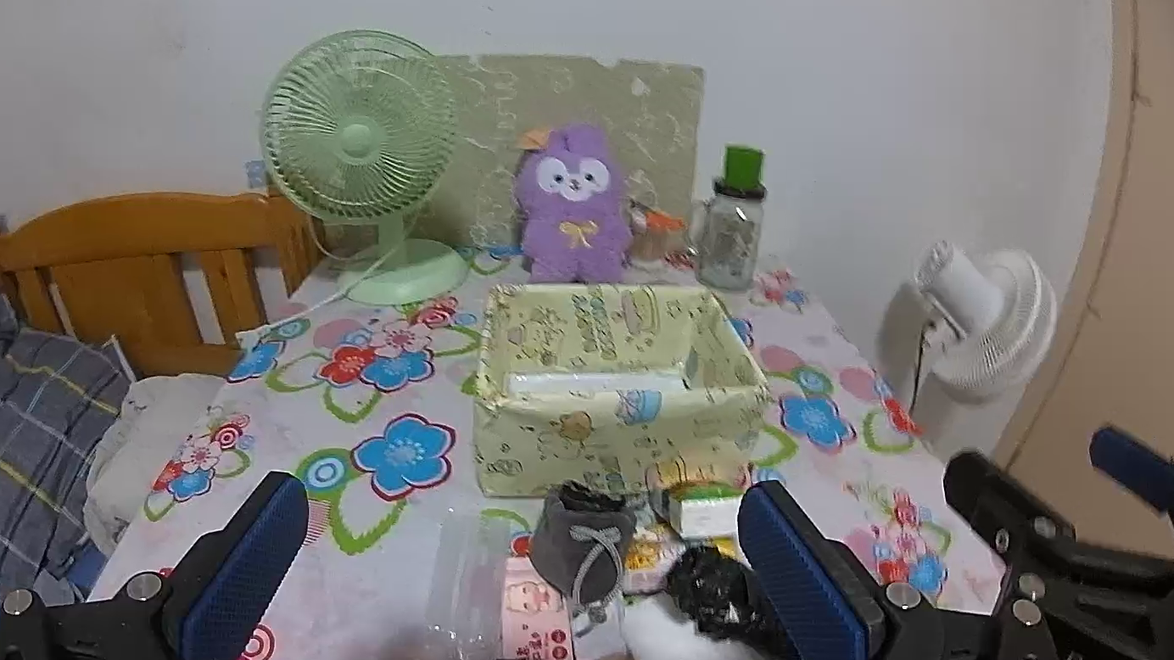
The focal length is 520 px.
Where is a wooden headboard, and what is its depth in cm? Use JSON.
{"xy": [151, 260], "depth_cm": 76.2}
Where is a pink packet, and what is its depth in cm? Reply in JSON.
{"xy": [537, 626], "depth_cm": 27.2}
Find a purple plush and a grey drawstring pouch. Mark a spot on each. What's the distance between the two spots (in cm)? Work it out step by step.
Purple plush: at (575, 218), depth: about 63.8 cm
Grey drawstring pouch: at (584, 541), depth: about 27.0 cm
Offset across the image: about 25.6 cm
Depth offset = 63.8 - 27.0 = 36.8 cm
Straight-line distance = sqrt(offset across the image^2 + depth offset^2) = sqrt(25.6^2 + 36.8^2) = 44.8 cm
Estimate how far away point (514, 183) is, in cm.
68.7
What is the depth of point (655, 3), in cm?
60.0
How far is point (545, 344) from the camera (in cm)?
47.2
